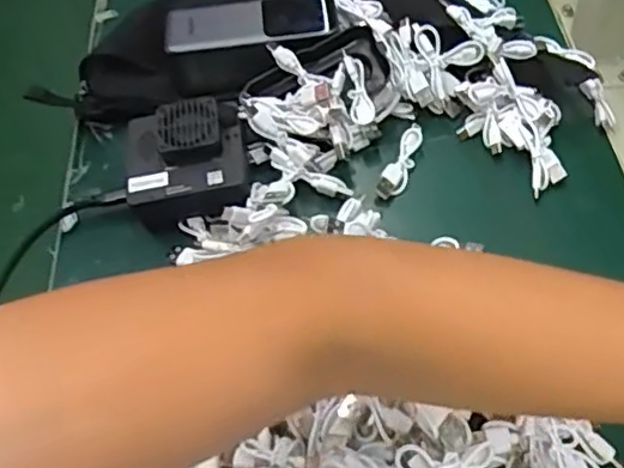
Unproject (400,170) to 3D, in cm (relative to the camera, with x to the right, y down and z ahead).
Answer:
(6.3, -4.5, 50.1)

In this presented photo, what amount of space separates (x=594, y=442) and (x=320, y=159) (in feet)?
0.83

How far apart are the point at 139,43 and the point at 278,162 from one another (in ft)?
0.49

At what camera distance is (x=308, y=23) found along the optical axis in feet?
1.72

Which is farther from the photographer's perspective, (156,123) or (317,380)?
(156,123)

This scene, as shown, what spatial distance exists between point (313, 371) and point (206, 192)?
0.739 feet

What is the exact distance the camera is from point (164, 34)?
52.4 cm

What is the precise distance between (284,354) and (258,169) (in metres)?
0.27

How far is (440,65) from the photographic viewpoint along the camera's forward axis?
1.696ft

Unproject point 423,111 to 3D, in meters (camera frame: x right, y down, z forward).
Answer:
(0.084, -0.093, 0.524)

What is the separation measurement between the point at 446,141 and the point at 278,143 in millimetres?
125

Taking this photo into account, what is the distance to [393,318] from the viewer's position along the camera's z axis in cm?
26.5

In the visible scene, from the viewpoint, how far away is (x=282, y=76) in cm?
52.0

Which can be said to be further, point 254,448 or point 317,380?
point 254,448

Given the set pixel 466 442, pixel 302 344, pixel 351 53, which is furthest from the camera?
pixel 351 53

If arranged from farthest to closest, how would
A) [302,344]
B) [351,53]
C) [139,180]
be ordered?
[351,53] → [139,180] → [302,344]

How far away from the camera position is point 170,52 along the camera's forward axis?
0.53 meters

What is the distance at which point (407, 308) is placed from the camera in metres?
0.27

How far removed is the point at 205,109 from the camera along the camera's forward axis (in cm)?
48.0

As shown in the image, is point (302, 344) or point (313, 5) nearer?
point (302, 344)

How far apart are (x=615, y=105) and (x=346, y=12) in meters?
0.22

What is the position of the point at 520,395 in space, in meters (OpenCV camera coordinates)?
(0.082, 0.063, 0.276)

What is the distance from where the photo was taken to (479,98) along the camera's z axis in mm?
496
